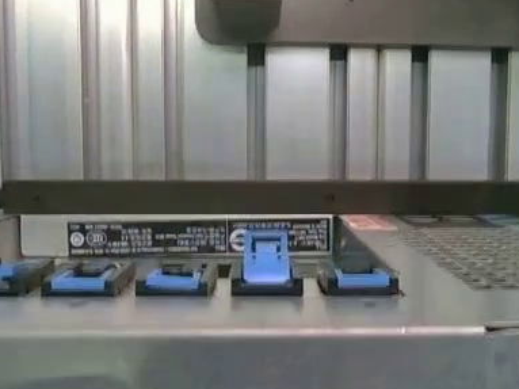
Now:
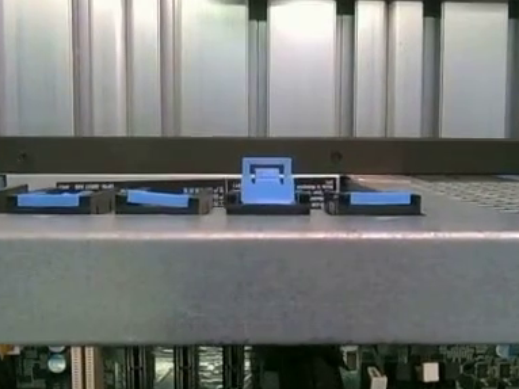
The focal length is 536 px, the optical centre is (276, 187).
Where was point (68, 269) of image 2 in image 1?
[100, 362]
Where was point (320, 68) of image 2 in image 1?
[315, 109]
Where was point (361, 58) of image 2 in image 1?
[353, 99]
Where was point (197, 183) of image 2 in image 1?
[200, 223]
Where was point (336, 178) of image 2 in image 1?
[330, 218]
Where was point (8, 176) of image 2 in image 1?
[23, 217]
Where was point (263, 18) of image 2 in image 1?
[261, 63]
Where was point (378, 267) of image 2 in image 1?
[358, 358]
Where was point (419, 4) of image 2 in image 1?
[408, 52]
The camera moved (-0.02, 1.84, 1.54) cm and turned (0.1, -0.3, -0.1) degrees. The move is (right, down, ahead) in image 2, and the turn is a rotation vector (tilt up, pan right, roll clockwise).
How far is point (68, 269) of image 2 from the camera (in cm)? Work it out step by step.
Match in image 1: (100, 362)
Lens distortion: small
Without the rotation = (100, 362) rotated by (-0.1, 0.3, 0.1) degrees = (103, 362)
Disparity in y = 362 - 269 = 93 px
Pixels from centre = 362 - 187 = 175 px
Depth = (focal length * move down - pixels from centre * move ahead) / disparity = (536 * 1.84 - 175 * 1.54) / 93 = (986.24 - 269.5) / 93 = 716.74 / 93 = 7.7 cm
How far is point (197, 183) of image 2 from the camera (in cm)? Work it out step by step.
Match in image 1: (200, 223)
Lens distortion: small
Without the rotation = (200, 223) rotated by (-0.1, 0.3, 0.1) degrees = (203, 224)
Disparity in y = 224 - 183 = 41 px
Pixels from centre = 224 - 187 = 37 px
Depth = (focal length * move down - pixels from centre * move ahead) / disparity = (536 * 1.84 - 37 * 1.54) / 41 = (986.24 - 56.98) / 41 = 929.26 / 41 = 22.7 cm
